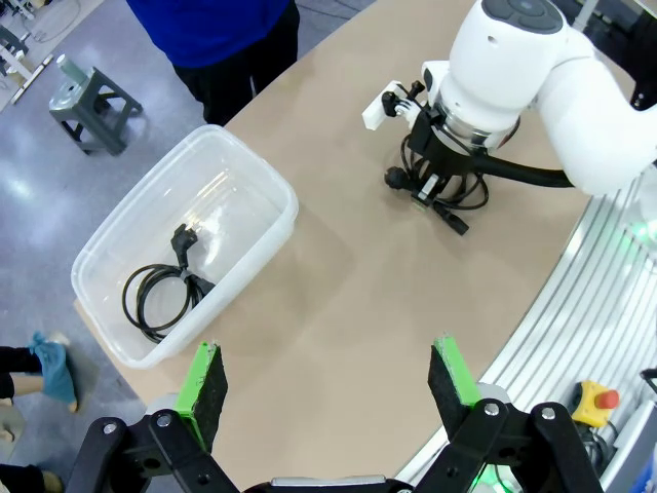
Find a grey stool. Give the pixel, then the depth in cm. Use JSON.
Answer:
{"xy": [93, 98], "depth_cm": 140.0}

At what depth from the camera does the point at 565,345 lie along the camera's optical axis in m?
0.627

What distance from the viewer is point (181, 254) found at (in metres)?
0.542

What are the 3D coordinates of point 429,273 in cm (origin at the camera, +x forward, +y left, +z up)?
(54.5, -15.4, -3.0)

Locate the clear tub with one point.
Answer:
(276, 204)

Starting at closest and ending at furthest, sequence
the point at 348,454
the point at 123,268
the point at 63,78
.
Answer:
1. the point at 348,454
2. the point at 123,268
3. the point at 63,78

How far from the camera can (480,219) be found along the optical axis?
1.834 feet

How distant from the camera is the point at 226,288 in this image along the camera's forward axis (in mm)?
457

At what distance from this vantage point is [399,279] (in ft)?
1.793

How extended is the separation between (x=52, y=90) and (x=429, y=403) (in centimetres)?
294.6

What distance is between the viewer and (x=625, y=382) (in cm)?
58.9

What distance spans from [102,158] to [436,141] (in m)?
1.975

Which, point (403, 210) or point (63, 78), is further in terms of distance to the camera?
point (63, 78)

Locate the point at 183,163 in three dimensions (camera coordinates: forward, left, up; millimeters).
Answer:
(527, 220, 137)

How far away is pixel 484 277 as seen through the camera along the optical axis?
53.5 cm

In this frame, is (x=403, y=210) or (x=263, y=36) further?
(x=263, y=36)

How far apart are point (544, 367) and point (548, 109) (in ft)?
1.760

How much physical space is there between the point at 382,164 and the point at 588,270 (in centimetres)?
50.7

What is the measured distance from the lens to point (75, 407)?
138.7cm
